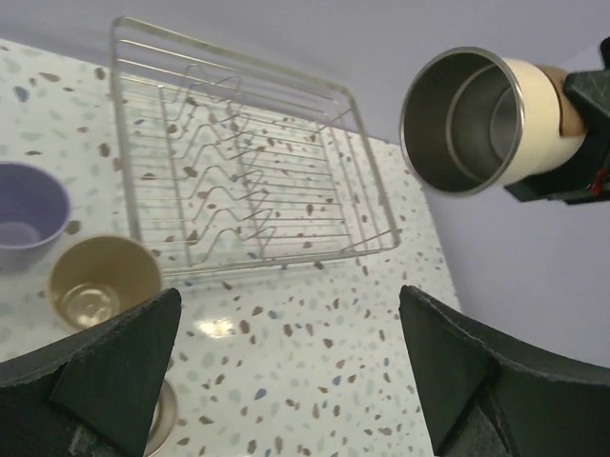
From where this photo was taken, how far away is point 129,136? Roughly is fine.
About 50 cm.
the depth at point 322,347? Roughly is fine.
About 57 cm.
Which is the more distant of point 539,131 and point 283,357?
Point 283,357.
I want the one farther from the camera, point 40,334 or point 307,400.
Point 307,400.
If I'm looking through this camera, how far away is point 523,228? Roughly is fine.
About 80 cm.
